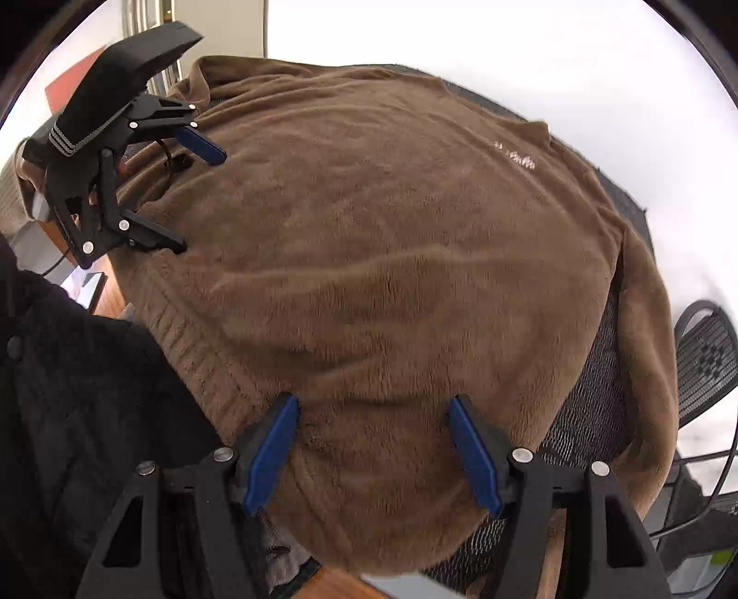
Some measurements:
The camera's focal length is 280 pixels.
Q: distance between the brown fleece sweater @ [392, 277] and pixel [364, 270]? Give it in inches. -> 0.5 in
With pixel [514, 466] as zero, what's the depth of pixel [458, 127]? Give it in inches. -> 6.1 in
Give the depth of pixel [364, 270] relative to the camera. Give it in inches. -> 5.2 in
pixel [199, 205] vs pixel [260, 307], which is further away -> pixel [199, 205]
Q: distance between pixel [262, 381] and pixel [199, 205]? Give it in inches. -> 4.9 in
